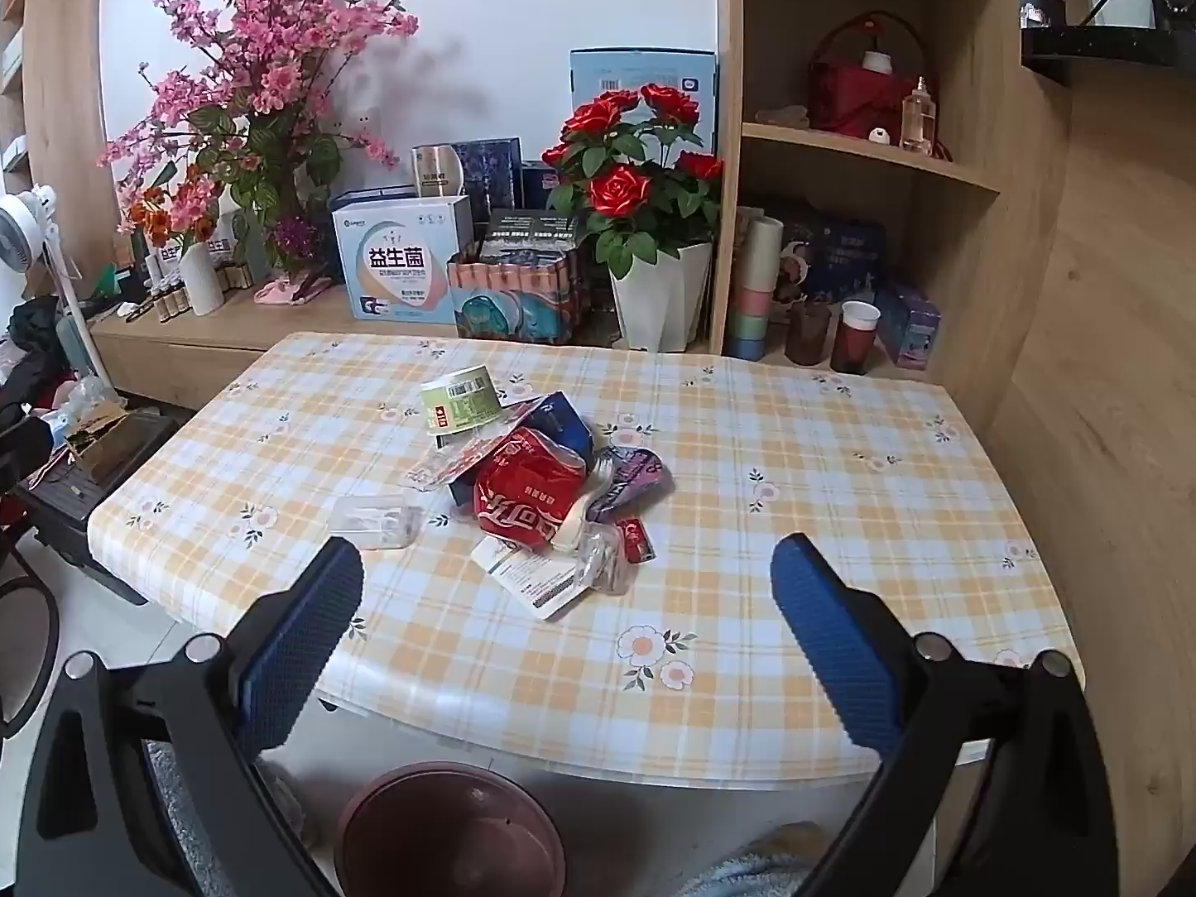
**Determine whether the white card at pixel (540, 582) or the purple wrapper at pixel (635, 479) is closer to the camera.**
The white card

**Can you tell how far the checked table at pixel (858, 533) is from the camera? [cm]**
45 cm

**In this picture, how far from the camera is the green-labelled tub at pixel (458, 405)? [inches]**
19 in

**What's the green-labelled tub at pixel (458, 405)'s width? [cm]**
7 cm

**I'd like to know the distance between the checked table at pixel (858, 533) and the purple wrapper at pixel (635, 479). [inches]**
10 in

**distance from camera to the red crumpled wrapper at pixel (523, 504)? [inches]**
17 in

